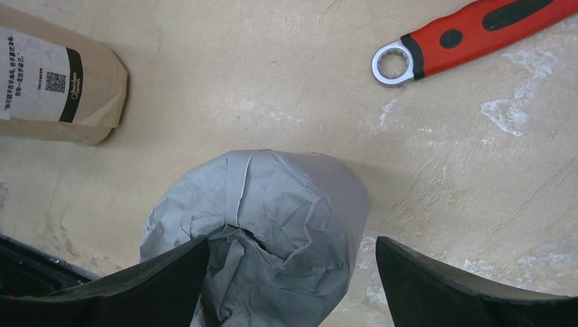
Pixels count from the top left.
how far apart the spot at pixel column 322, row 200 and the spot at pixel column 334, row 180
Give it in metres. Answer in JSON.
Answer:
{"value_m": 0.044}
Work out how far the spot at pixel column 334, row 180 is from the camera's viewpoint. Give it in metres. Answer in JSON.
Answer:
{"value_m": 0.173}
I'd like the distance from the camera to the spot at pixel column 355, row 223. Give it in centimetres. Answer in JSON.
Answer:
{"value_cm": 17.3}
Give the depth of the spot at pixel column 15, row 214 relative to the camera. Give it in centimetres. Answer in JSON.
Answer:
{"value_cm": 36.3}
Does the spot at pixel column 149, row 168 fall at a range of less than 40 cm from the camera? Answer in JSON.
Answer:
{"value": true}
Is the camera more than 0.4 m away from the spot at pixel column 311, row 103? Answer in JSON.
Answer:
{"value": false}
